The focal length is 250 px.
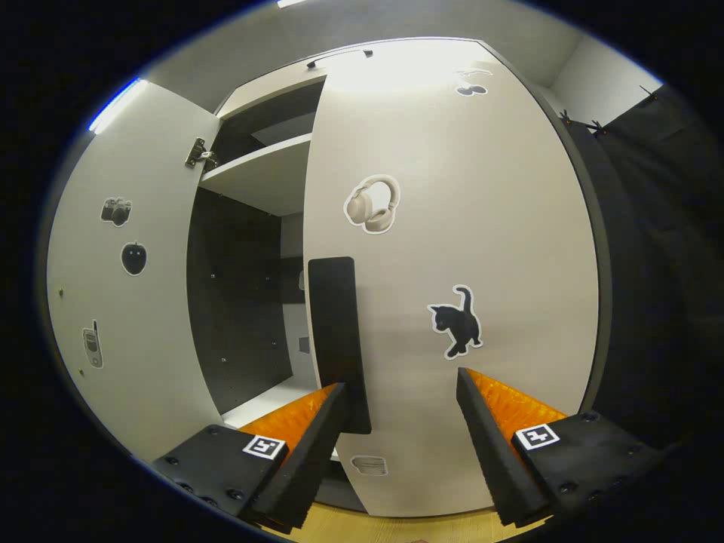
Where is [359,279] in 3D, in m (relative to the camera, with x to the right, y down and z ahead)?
(-0.002, 0.007, 0.192)

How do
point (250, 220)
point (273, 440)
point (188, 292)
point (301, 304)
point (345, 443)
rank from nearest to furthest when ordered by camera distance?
point (273, 440) → point (345, 443) → point (188, 292) → point (250, 220) → point (301, 304)

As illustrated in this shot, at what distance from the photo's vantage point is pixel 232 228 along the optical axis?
0.427 meters

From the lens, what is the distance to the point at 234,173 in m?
0.314

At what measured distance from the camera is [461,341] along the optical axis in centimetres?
16.8

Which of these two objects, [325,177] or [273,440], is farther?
[325,177]

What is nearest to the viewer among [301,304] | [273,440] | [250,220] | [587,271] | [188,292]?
[273,440]

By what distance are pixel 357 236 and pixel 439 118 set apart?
6.29 inches

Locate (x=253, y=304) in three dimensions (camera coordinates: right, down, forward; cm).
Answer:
(-24.1, 7.9, 48.7)

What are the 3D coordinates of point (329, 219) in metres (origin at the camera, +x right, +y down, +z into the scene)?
(-0.028, -0.050, 0.201)

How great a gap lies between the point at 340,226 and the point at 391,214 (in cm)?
4.3

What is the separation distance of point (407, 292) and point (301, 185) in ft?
1.098

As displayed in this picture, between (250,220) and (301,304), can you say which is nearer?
(250,220)

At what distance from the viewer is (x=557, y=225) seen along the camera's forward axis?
15.4cm

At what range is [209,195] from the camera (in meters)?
0.351

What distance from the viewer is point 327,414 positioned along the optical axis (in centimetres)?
10.5

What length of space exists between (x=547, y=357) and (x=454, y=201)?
0.563ft

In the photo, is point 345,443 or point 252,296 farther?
point 252,296

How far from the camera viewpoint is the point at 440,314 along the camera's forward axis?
0.174 m

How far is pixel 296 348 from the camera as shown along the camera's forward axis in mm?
618

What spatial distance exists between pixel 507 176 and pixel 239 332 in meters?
0.512

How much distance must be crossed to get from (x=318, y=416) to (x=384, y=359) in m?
0.090

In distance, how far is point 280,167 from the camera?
12.77 inches
